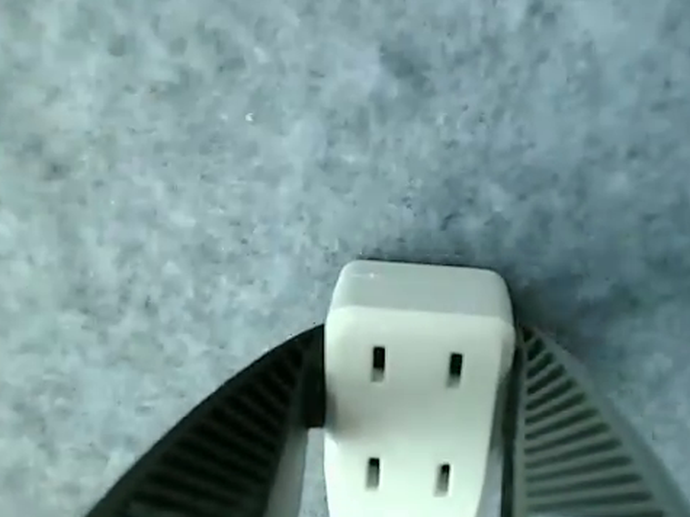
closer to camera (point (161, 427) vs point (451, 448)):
point (451, 448)
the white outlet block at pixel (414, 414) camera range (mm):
111
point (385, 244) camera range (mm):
114
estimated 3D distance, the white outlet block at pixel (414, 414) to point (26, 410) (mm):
79
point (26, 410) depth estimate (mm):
136
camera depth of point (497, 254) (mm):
113
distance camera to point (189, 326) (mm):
124
